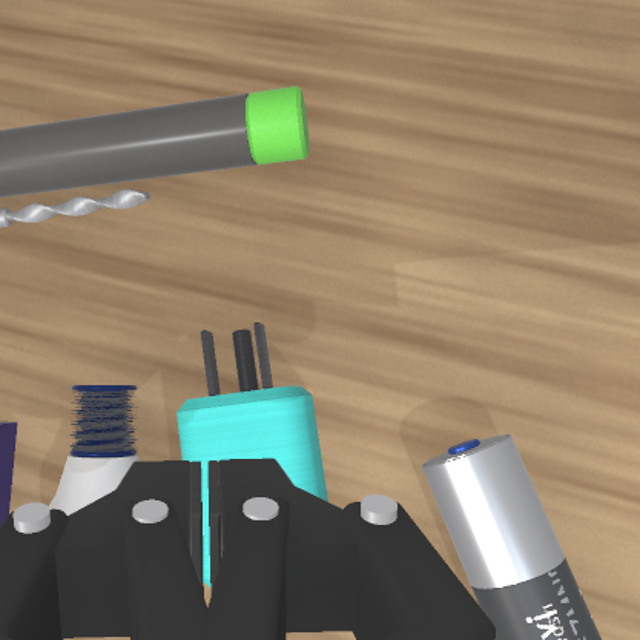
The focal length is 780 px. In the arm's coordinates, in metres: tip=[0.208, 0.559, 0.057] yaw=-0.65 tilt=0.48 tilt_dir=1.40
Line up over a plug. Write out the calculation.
Plug: pixel (250, 424)
Going straight down, the gripper lands at: (259, 465)
Offset right in the picture ≈ -0.002 m
Offset up in the picture ≈ 0.009 m
Picture right, in the arm's axes = (cos(yaw), sin(yaw)) = (cos(-0.65), sin(-0.65)) = (0.796, -0.605)
Picture up, in the arm's axes = (-sin(yaw), cos(yaw)) = (0.605, 0.796)
Move = offset right × picture right + offset up × picture up = -0.002 × (0.796, -0.605) + 0.009 × (0.605, 0.796) = (0.004, 0.008) m
Goal = tip + move = (0.208, 0.559) + (0.004, 0.008) = (0.212, 0.567) m
Distance to move = √(0.004² + 0.008²) = 0.009 m
Lined up before moving (within 0.02 m)? 0.009 < 0.02, so yes
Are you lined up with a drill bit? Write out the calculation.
Drill bit: pixel (22, 215)
Going straight down, the gripper lands at: (259, 465)
Offset right in the picture ≈ -0.069 m
Offset up in the picture ≈ 0.066 m
Picture right, in the arm's axes = (cos(yaw), sin(yaw)) = (cos(-0.65), sin(-0.65)) = (0.796, -0.605)
Picture up, in the arm's axes = (-sin(yaw), cos(yaw)) = (0.605, 0.796)
Move = offset right × picture right + offset up × picture up = -0.069 × (0.796, -0.605) + 0.066 × (0.605, 0.796) = (-0.015, 0.094) m
Goal = tip + move = (0.208, 0.559) + (-0.015, 0.094) = (0.193, 0.653) m
Distance to move = √((-0.015)² + 0.094²) = 0.095 m
Lined up (within 0.02 m)? 0.095 ≥ 0.02, so no
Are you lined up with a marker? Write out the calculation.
Marker: pixel (92, 151)
Going straight down, the gripper lands at: (259, 465)
Offset right in the picture ≈ -0.042 m
Offset up in the picture ≈ 0.077 m
Picture right, in the arm's axes = (cos(yaw), sin(yaw)) = (cos(-0.65), sin(-0.65)) = (0.796, -0.605)
Picture up, in the arm's axes = (-sin(yaw), cos(yaw)) = (0.605, 0.796)
Move = offset right × picture right + offset up × picture up = -0.042 × (0.796, -0.605) + 0.077 × (0.605, 0.796) = (0.013, 0.087) m
Goal = tip + move = (0.208, 0.559) + (0.013, 0.087) = (0.221, 0.646) m
Distance to move = √(0.013² + 0.087²) = 0.088 m
Lined up (within 0.02 m)? 0.088 ≥ 0.02, so no
